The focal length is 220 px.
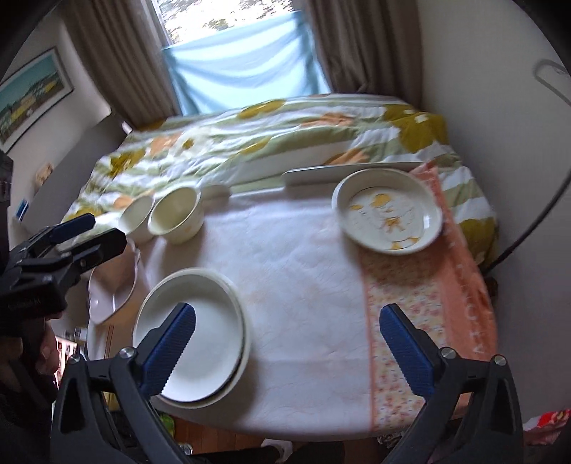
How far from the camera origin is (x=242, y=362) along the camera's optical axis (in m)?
0.211

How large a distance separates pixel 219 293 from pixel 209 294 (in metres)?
0.021

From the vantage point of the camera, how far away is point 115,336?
290 mm

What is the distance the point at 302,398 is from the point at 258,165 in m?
0.651

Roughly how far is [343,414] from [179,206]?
434 millimetres

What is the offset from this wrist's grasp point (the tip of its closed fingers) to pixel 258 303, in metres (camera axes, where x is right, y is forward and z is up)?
(-0.038, 0.159, -0.044)

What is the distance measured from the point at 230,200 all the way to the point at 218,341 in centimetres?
25.8

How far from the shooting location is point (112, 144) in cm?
106.4

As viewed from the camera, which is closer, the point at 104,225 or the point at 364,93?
the point at 104,225

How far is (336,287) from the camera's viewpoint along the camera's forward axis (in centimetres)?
28.1

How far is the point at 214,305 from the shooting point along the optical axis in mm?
273

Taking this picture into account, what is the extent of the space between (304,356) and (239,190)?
57.0cm

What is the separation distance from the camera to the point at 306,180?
38.1cm

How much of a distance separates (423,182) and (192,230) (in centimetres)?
40.3

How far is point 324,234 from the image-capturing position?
1.082ft

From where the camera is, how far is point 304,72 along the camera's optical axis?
43.72 inches

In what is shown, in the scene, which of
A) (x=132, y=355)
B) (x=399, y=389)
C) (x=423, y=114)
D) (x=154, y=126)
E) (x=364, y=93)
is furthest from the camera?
(x=154, y=126)

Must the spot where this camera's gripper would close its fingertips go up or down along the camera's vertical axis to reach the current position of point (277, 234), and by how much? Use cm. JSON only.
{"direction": "up", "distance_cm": 5.1}

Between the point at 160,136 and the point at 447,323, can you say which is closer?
the point at 447,323

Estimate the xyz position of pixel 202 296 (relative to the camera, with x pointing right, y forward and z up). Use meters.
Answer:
(-0.117, 0.283, -0.073)

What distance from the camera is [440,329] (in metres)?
0.213

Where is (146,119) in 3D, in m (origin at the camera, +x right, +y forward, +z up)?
(-1.044, 1.187, 0.928)

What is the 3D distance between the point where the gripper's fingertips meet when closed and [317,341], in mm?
147

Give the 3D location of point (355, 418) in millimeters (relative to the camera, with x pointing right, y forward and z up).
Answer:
(78, 181, -199)

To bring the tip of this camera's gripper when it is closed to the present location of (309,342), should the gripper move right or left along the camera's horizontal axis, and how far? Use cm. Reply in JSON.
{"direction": "right", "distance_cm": 2.7}

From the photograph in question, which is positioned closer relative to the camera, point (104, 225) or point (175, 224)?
point (175, 224)

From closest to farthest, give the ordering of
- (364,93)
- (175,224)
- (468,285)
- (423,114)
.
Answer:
(468,285), (175,224), (423,114), (364,93)
